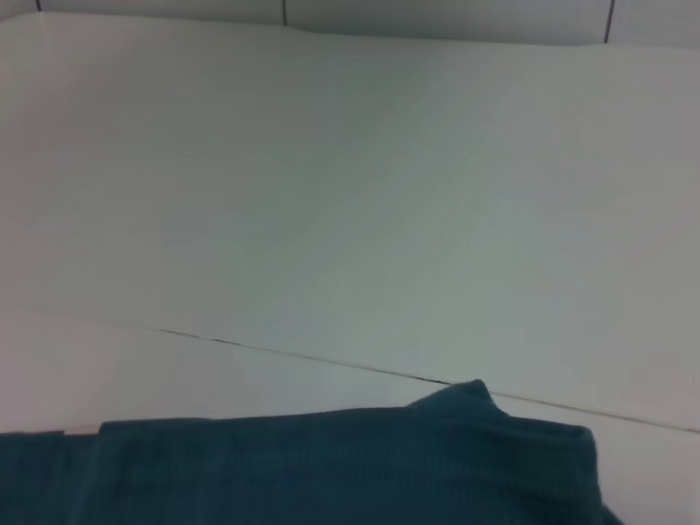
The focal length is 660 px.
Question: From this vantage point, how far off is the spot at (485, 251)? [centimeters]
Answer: 42.3 centimeters

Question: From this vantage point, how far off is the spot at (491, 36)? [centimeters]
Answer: 78.8 centimeters

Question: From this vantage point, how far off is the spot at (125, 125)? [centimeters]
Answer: 61.2 centimeters

